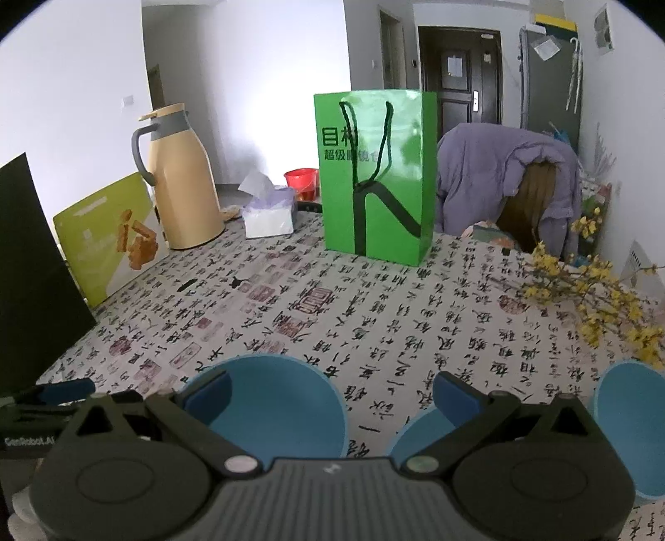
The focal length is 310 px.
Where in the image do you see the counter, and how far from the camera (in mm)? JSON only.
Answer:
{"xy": [374, 308], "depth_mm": 431}

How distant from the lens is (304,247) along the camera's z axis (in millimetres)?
589

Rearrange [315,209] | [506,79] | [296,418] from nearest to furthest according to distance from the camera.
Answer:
[296,418], [315,209], [506,79]

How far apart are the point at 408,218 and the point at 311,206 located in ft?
1.25

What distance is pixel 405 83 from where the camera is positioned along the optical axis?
3377mm

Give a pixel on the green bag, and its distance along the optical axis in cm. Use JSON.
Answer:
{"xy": [374, 175], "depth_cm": 44.6}

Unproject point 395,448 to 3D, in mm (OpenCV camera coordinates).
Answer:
(43, 102, 193)

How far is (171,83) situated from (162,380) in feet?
15.10

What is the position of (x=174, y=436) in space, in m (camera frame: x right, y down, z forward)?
(-0.039, 0.033, 0.064)

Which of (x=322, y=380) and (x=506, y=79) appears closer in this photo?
(x=322, y=380)

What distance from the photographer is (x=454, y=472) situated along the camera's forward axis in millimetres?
55

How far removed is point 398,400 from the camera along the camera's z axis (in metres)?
0.31

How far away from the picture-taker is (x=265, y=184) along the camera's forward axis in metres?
0.63

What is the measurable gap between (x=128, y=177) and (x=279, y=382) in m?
0.54

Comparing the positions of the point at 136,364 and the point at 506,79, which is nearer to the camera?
the point at 136,364

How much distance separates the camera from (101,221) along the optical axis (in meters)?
0.47

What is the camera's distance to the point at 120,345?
0.41 m

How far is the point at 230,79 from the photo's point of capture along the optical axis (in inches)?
107.03

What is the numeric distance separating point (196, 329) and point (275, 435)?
22.6 centimetres
